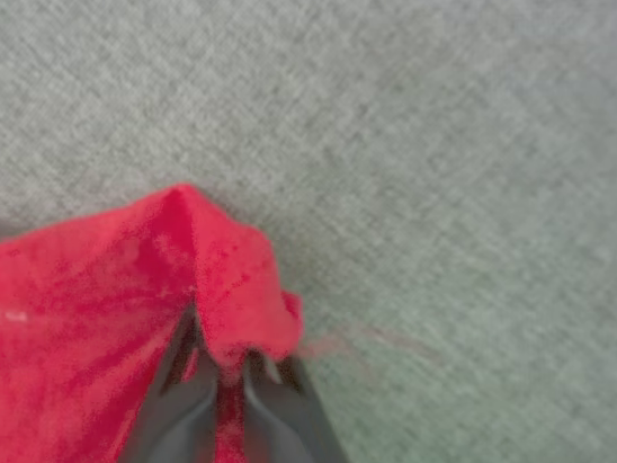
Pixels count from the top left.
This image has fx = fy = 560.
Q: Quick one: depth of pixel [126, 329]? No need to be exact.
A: 8 centimetres
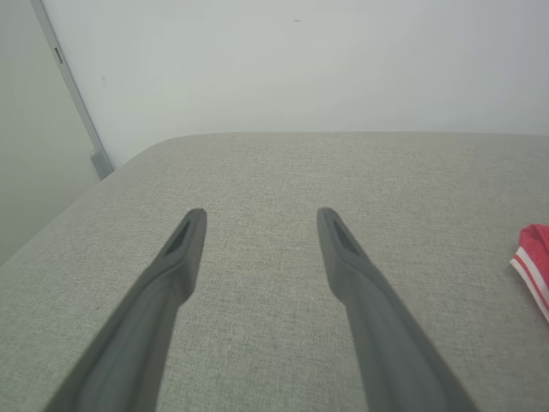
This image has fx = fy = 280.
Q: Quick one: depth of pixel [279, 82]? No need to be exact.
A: 63 centimetres
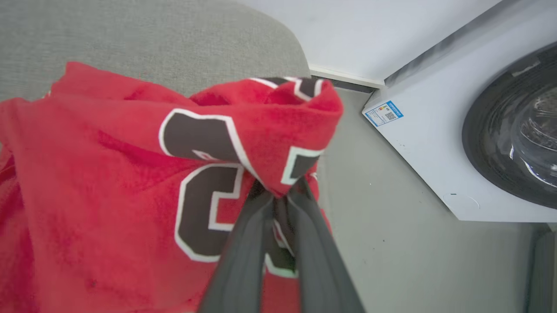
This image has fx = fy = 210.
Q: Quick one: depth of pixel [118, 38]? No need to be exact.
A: 19 centimetres
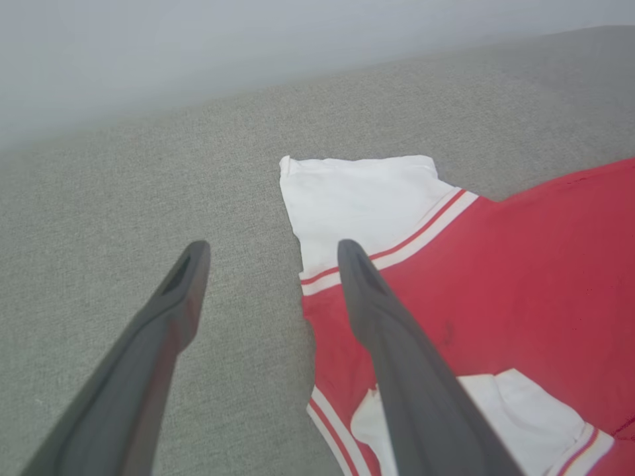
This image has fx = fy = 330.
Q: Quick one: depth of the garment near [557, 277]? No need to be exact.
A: 27 centimetres
